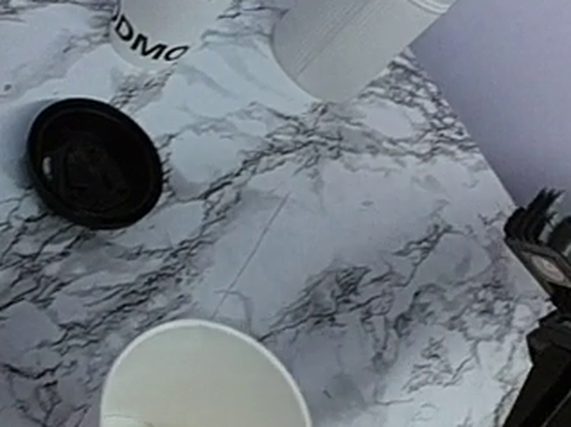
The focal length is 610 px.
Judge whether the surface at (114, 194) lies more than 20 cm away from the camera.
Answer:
yes
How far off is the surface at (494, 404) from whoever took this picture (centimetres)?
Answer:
47.8 cm
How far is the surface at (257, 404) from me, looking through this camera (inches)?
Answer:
10.1 in
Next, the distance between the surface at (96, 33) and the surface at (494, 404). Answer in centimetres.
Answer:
44.3 cm
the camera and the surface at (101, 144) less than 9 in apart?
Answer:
no
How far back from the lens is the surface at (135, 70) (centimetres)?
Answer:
44.1 cm
